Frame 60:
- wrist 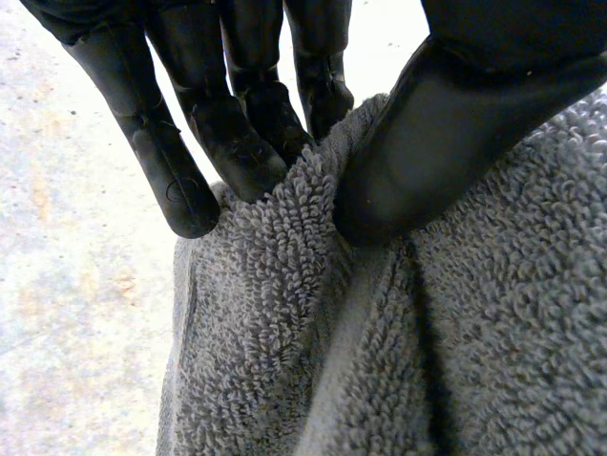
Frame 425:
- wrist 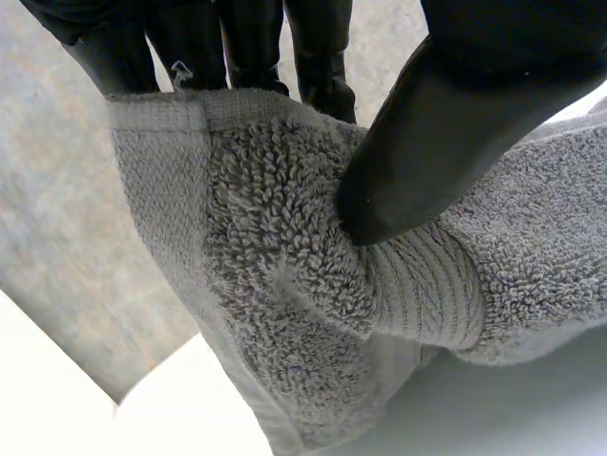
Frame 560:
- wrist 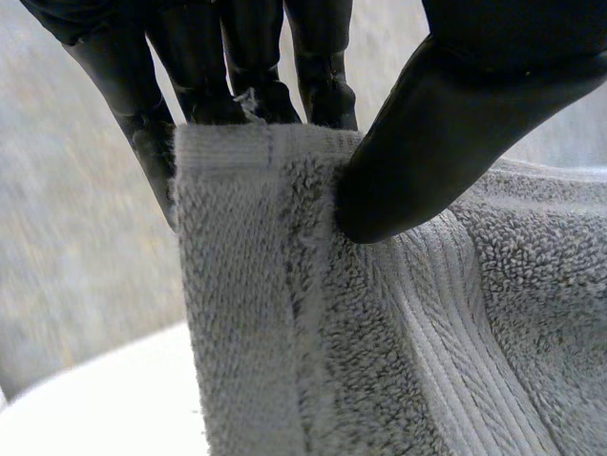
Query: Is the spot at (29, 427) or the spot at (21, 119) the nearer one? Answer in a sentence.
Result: That would be the spot at (29, 427).
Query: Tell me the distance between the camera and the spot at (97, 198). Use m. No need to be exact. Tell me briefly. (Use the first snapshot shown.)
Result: Somewhere near 0.66m.
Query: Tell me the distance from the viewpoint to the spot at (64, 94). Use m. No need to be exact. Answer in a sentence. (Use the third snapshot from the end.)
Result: The camera is 0.67m from the spot at (64, 94).
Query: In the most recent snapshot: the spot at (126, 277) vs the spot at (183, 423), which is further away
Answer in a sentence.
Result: The more distant is the spot at (126, 277).
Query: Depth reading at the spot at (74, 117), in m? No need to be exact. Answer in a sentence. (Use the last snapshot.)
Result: That's 0.56m.
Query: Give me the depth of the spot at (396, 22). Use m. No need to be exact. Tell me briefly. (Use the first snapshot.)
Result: 0.75m from the camera.
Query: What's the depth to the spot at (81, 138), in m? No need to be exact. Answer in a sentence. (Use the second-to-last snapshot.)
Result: The spot at (81, 138) sits about 0.62m away.
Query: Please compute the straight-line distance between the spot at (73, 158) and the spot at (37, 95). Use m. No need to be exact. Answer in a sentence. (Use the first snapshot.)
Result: They're about 0.13m apart.
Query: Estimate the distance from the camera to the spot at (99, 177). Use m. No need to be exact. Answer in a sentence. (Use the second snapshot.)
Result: The spot at (99, 177) sits about 0.64m away.
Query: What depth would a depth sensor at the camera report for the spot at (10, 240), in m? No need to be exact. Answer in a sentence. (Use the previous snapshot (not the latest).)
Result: I'd estimate 0.60m.
